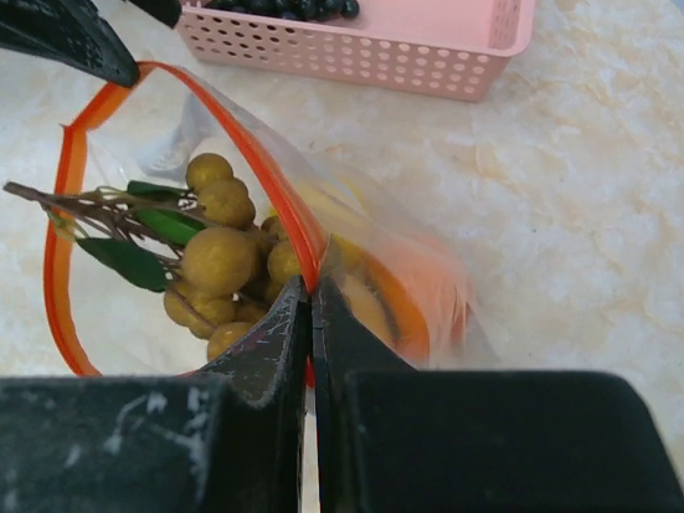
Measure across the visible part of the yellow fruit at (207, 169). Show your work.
Actual size ≈ 1.8 cm
Edge pixels: (187, 179), (226, 161)
Size in the image = √((226 − 187)² + (179 − 161)²) = 43 px
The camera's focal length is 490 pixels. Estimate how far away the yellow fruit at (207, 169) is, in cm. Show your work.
Depth = focal length × actual size / size in the image = 490 × 1.8 / 43 = 20.5 cm
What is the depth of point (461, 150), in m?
0.416
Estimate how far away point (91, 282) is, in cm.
39.7
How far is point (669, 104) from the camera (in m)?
0.419
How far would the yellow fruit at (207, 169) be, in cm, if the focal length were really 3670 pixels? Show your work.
Depth = focal length × actual size / size in the image = 3670 × 1.8 / 43 = 153.6 cm
